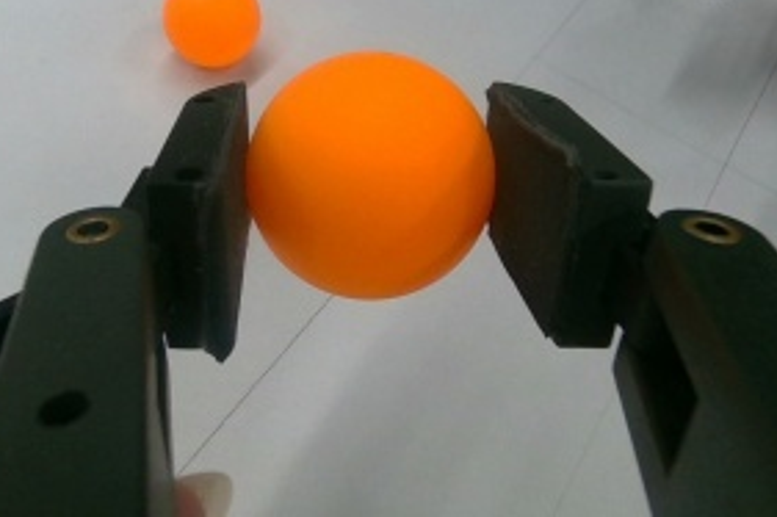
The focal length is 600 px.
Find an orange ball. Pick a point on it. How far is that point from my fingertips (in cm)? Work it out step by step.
Where the fingertips would meet: pixel (355, 159), depth ≈ 10.8 cm
Orange ball: pixel (208, 9), depth ≈ 23.3 cm
Forward = object depth − fingertip depth = 23.3 − 10.8 = 12.5 cm
Right of the fingertips ≈ -5.1 cm
Down from the fingertips ≈ -6.4 cm
Straight-line distance = √(forward² + right² + down²) = √(12.5² + (-5.1)² + (-6.4)²) = 14.9 cm
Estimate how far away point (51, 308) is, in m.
0.063
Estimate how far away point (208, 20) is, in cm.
23.4
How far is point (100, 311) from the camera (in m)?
0.063
